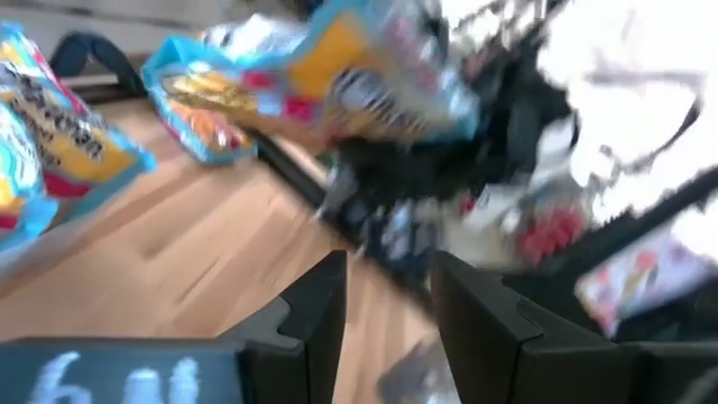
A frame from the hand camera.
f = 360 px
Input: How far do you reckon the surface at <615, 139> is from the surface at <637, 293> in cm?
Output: 162.1
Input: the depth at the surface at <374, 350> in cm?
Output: 51.6
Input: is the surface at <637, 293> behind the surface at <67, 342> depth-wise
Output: yes
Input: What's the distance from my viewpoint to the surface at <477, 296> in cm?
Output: 7.5
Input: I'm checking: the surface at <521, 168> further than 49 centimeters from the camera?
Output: no
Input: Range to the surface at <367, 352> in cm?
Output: 50.1
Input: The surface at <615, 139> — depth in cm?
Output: 344.2
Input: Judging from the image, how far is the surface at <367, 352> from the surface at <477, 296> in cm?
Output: 46.4
